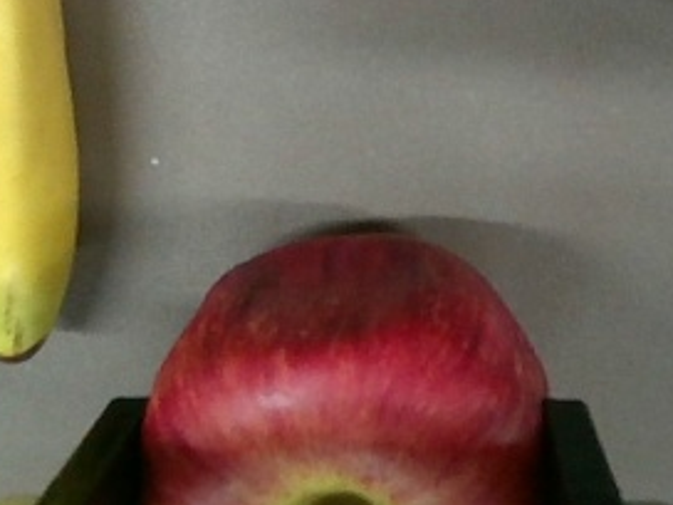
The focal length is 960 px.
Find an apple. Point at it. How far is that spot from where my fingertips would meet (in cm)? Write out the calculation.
Where the fingertips would meet: at (346, 477), depth ≈ 16.4 cm
Apple: at (340, 431), depth ≈ 13.2 cm
Forward = object depth - fingertip depth = 13.2 - 16.4 = -3.2 cm
Right of the fingertips ≈ 0.1 cm
Down from the fingertips ≈ -1.9 cm
Total distance = √(forward² + right² + down²) = √((-3.2)² + 0.1² + (-1.9)²) = 3.7 cm
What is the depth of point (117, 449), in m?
0.14
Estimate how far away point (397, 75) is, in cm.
18.3
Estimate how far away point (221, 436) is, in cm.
13.3
